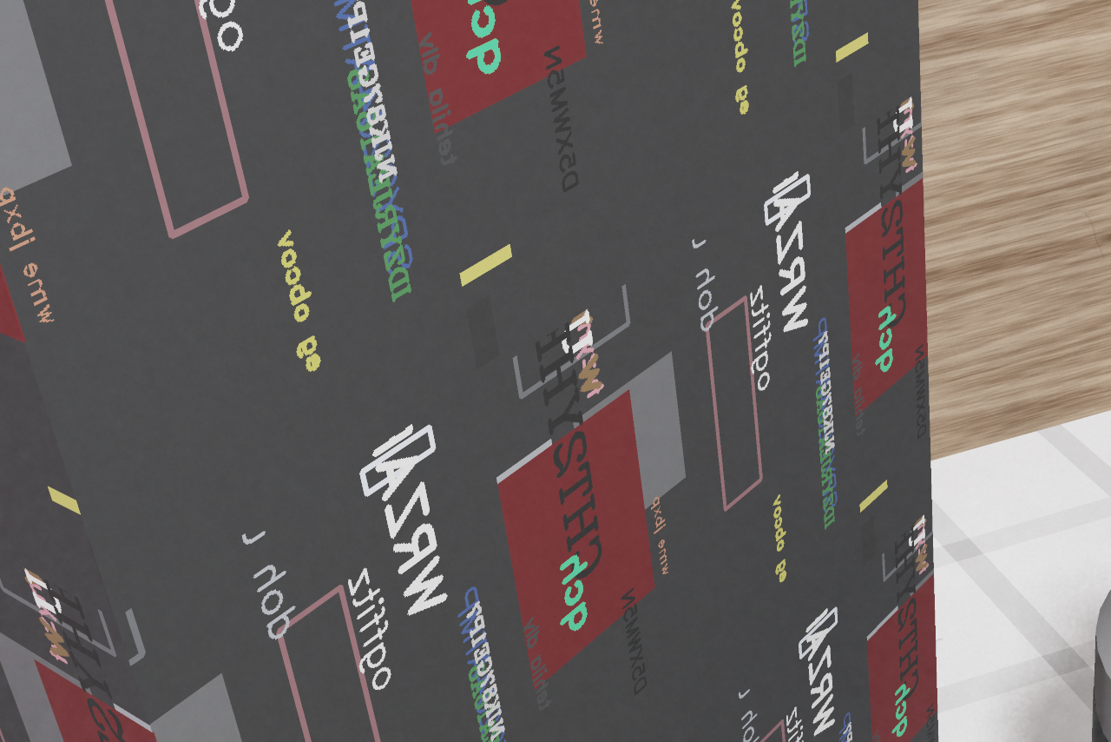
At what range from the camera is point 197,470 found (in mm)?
205

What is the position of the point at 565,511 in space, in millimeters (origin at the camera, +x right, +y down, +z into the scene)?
(2, 22, 263)

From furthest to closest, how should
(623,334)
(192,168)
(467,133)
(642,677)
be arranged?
1. (642,677)
2. (623,334)
3. (467,133)
4. (192,168)

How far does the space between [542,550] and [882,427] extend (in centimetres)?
10.4

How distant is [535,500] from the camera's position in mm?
257

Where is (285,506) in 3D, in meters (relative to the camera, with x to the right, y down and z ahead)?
(-0.036, 0.018, 0.217)

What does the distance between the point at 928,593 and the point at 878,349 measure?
73 mm

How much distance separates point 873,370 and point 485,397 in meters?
0.114

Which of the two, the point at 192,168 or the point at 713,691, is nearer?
the point at 192,168

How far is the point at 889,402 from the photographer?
0.337 m

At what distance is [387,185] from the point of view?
0.218 metres

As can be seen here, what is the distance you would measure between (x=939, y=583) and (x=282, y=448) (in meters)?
0.287

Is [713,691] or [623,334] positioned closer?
[623,334]

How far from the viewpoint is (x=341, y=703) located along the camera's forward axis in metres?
0.234

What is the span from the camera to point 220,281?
7.89 inches

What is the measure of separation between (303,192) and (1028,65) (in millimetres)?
484

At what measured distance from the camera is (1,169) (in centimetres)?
17.5

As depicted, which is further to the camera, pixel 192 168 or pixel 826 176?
pixel 826 176

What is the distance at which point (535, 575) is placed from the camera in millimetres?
261

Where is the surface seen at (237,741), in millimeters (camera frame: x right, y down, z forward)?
(-42, 49, 221)

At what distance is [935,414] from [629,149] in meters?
0.466

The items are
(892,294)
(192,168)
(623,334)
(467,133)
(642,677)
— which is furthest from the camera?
(892,294)

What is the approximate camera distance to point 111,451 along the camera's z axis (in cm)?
19.4
